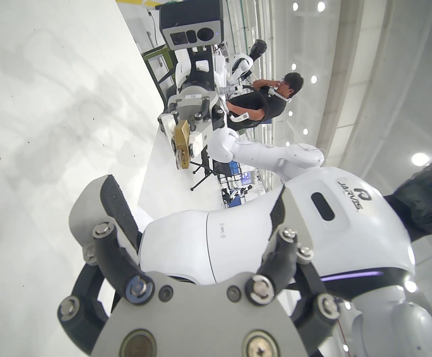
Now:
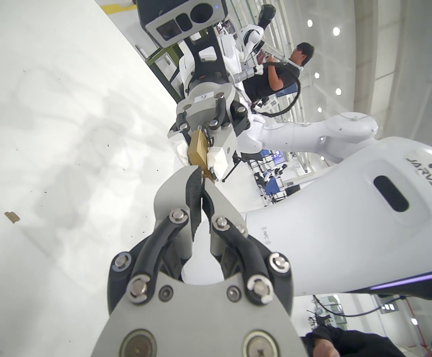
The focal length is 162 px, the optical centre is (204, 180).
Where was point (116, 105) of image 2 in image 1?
[108, 86]
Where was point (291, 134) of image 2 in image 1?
[257, 151]
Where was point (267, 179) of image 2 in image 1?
[233, 196]
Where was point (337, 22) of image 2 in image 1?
[316, 71]
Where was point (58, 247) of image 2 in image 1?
[29, 195]
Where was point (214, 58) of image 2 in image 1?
[207, 70]
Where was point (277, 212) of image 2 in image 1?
[235, 213]
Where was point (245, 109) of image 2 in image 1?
[222, 112]
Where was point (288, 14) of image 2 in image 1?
[277, 54]
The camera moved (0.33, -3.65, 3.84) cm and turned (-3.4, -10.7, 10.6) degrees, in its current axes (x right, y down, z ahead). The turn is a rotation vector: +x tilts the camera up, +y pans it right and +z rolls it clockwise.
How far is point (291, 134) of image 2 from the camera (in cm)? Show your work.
Match in image 1: (257, 151)
Lens distortion: small
Without the rotation = (257, 151) rotated by (3.4, 10.7, -10.6) degrees = (286, 125)
Shift in y = 125 - 134 = -9 px, too small to triangulate
Depth by eye ≈ 47.6 cm
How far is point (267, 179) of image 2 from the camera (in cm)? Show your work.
Match in image 1: (233, 196)
Lens distortion: small
Without the rotation = (233, 196) rotated by (3.4, 10.7, -10.6) degrees = (267, 178)
Shift in y = 178 - 179 = -1 px, too small to triangulate
Depth by eye ≈ 488.0 cm
